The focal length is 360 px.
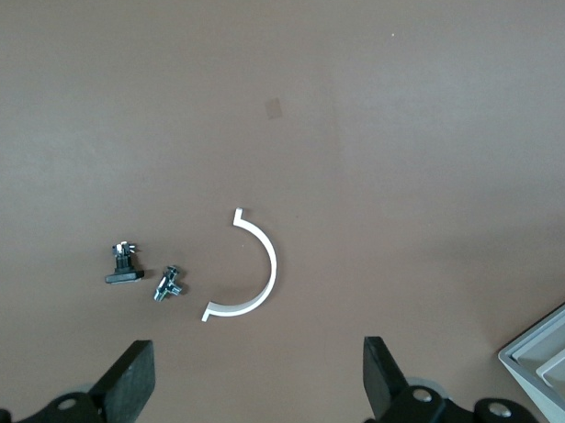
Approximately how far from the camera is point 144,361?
14.1 centimetres

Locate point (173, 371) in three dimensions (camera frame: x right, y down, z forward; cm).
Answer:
(-19.0, 27.8, 61.4)

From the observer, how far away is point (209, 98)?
552 millimetres

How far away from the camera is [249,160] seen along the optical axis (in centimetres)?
56.6

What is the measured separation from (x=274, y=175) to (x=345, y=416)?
1.455 feet

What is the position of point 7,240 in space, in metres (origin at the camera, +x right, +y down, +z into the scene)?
(-0.453, 0.048, 0.582)

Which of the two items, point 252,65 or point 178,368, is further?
point 178,368

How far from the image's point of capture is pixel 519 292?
23.48 inches

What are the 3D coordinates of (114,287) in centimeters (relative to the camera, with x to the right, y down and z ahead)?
(-28.2, 12.8, 59.4)

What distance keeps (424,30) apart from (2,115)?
669 mm

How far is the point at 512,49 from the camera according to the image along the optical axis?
0.54m

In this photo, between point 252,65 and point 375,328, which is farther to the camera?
point 375,328

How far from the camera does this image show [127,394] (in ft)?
0.41

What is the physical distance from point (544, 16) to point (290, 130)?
420 mm

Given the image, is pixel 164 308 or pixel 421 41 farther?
pixel 164 308

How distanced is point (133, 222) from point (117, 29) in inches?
11.72

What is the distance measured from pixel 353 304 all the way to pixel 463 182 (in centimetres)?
26.9

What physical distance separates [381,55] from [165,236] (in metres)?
0.45

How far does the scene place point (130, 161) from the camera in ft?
1.85

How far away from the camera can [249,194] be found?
1.881 feet

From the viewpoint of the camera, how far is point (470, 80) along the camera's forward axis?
550mm
